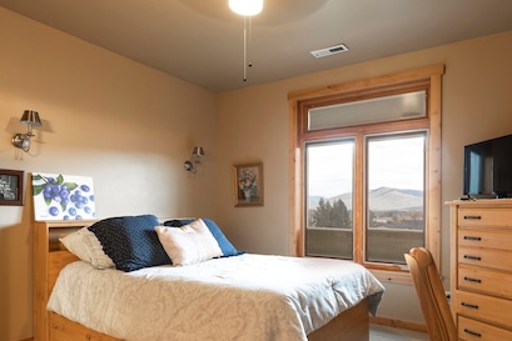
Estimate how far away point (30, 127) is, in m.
2.873
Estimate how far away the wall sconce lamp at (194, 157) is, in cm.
443.8
